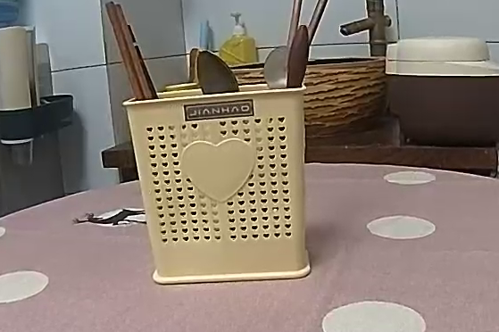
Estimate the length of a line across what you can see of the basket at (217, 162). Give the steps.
Actual size ≈ 12.9 cm
Edge pixels: (141, 189), (304, 181)
Size in pixels = √((304 − 141)² + (189 − 181)²) = 163 px
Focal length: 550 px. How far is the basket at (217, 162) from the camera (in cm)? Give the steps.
Depth = focal length × actual size ÷ size in pixels = 550 × 12.9 ÷ 163 = 43.5 cm
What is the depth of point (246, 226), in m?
0.442
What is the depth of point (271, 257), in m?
0.449
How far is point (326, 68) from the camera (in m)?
0.998
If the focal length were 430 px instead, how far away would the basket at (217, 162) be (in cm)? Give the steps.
Depth = focal length × actual size ÷ size in pixels = 430 × 12.9 ÷ 163 = 34.0 cm
